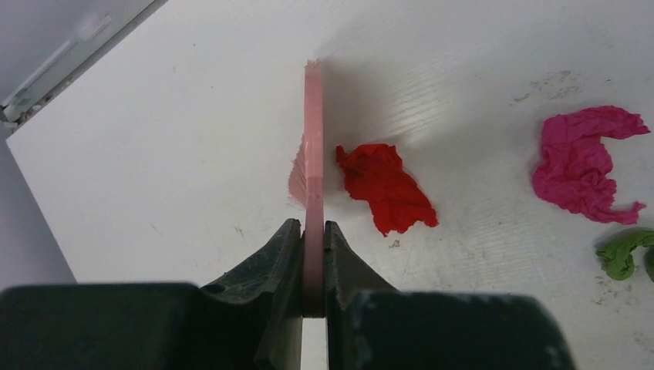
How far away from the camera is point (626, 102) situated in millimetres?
201

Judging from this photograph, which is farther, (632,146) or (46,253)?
(46,253)

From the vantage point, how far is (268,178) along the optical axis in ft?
1.016

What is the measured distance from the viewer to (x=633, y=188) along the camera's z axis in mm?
210

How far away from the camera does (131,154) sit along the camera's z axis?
369mm

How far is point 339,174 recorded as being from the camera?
0.281 metres

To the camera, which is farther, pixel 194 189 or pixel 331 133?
pixel 194 189

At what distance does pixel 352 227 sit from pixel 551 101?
0.171 m

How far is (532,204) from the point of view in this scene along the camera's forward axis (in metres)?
0.234

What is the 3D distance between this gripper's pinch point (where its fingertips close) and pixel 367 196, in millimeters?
118

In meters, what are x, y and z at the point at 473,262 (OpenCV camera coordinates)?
(0.116, 0.057, 0.258)

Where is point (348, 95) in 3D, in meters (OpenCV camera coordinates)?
(0.018, -0.074, 0.264)

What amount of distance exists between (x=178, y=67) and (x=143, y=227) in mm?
191

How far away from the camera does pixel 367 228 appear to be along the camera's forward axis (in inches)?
11.21

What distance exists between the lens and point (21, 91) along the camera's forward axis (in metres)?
0.416

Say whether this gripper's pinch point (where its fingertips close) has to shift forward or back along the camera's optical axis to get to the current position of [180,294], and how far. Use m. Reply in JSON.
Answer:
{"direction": "back", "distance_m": 0.116}

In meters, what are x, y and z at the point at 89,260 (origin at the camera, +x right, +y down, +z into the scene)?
(-0.319, 0.097, 0.446)

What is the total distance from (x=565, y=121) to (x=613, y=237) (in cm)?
8.9

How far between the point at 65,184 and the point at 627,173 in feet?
1.875

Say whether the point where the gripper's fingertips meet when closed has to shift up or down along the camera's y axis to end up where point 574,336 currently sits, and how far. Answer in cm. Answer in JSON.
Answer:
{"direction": "down", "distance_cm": 9.2}

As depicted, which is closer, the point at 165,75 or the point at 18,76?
the point at 165,75

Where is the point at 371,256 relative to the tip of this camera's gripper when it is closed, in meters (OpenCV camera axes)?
(0.045, 0.041, 0.140)

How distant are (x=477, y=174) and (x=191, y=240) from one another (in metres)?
0.293

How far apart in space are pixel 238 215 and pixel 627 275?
0.304 meters

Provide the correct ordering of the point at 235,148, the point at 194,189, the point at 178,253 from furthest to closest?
the point at 178,253 > the point at 194,189 > the point at 235,148

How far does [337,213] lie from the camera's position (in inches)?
11.48

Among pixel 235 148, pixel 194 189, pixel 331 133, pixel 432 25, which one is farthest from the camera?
pixel 194 189
